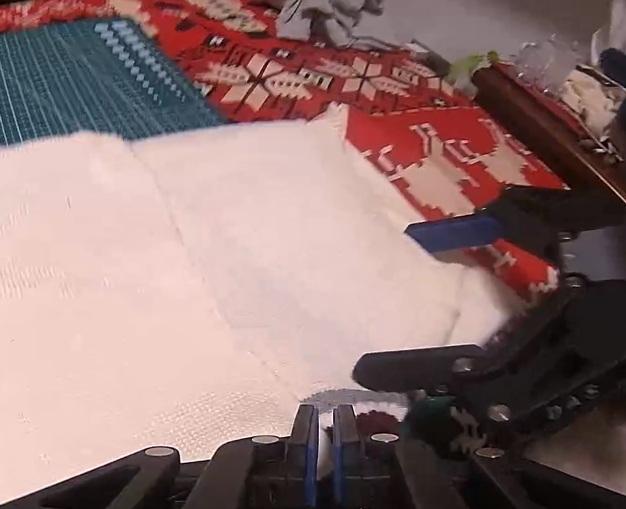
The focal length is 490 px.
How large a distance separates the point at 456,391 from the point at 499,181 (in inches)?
10.90

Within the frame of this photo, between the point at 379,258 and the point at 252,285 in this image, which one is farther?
the point at 379,258

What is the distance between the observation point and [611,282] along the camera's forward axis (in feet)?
0.572

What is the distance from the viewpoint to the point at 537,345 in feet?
0.549

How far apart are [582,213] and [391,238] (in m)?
0.108

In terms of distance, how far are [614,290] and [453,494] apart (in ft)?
0.460

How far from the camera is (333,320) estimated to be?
22.1 centimetres

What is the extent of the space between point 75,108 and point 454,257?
270 mm

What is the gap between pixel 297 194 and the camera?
0.270 meters

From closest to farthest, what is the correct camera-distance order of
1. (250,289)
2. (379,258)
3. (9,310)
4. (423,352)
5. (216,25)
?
(9,310) < (423,352) < (250,289) < (379,258) < (216,25)

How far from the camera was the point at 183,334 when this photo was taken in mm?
181

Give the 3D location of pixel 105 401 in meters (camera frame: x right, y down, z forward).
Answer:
(-0.073, 0.049, 0.152)

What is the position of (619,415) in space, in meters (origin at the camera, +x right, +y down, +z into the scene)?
(0.165, 0.083, 0.212)

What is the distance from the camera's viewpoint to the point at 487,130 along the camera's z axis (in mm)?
469

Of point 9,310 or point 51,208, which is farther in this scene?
point 51,208

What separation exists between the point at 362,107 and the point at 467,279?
210 millimetres

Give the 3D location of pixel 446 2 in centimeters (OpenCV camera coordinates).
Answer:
(32.3, -63.4, 105.7)

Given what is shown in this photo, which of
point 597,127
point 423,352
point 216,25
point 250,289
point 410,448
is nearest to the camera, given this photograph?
point 410,448

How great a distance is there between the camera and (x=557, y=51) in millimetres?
646

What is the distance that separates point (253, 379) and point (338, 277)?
7.9cm

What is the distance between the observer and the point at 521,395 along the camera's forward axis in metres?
0.150

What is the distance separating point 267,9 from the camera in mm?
535

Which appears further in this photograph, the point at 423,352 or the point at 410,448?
the point at 423,352
